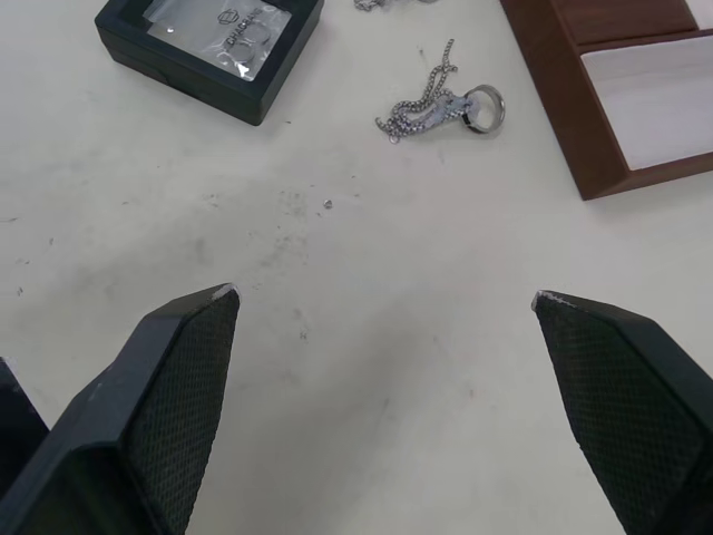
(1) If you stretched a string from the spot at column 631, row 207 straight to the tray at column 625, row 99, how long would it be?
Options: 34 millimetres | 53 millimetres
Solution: 53 millimetres
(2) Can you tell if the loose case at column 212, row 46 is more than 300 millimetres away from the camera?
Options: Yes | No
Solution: No
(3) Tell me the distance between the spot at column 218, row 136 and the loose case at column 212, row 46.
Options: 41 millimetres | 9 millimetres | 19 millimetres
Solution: 41 millimetres
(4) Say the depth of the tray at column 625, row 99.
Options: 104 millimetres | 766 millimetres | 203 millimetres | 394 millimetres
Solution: 203 millimetres
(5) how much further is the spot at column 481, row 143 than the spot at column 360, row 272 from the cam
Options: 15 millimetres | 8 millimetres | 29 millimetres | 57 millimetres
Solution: 29 millimetres
